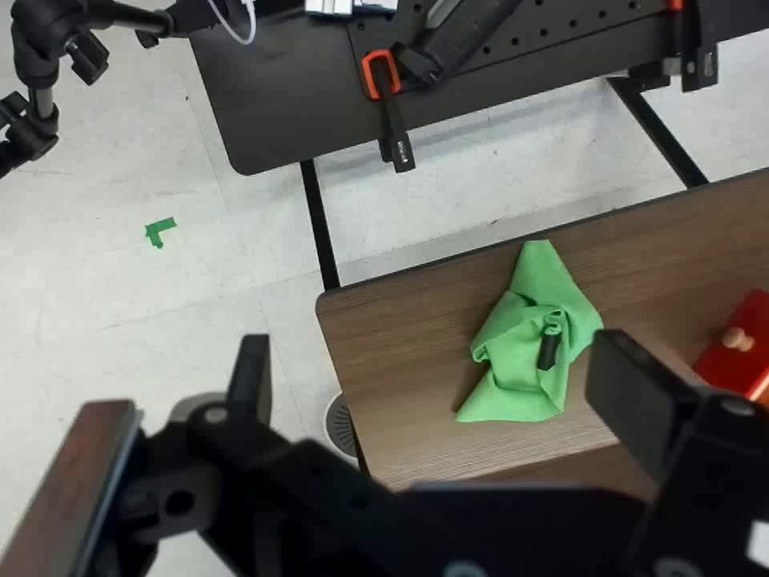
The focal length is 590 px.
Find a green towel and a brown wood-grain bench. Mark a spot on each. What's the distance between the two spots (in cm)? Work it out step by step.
Green towel: pixel (515, 365), depth ≈ 66.5 cm
Brown wood-grain bench: pixel (397, 353), depth ≈ 69.4 cm
Gap in the image plane ≈ 13.1 cm
Depth gap = 69.4 - 66.5 = 2.9 cm
Straight-line distance = √(gap in the image plane² + depth gap²) = √(13.1² + 2.9²) = 13.4 cm
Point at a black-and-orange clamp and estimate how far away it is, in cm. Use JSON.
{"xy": [396, 131], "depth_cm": 60.2}
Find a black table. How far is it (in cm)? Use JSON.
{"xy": [292, 103], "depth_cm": 60.9}
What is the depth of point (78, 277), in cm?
142.1
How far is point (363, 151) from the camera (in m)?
1.31
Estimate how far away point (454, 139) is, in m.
1.30
